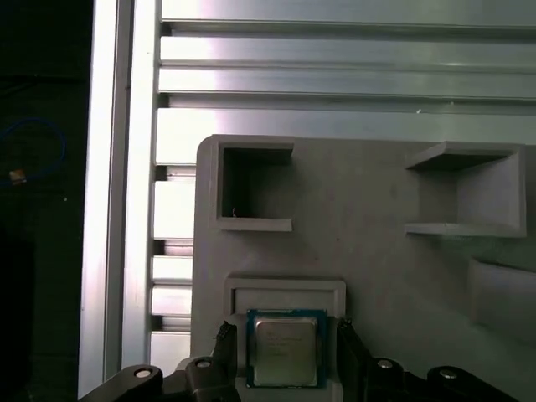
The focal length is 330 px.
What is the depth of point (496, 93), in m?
0.180
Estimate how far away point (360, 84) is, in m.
0.180
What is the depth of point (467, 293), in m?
0.168
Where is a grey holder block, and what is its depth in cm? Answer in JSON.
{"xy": [471, 183], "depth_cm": 15.7}
